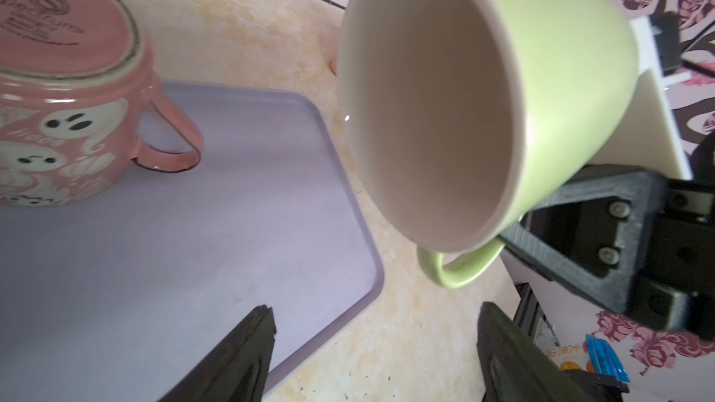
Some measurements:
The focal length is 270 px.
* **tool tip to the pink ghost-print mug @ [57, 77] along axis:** 54 millimeters
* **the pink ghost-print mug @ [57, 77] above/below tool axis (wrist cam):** 70 millimeters up
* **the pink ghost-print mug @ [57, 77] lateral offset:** 133 millimeters left
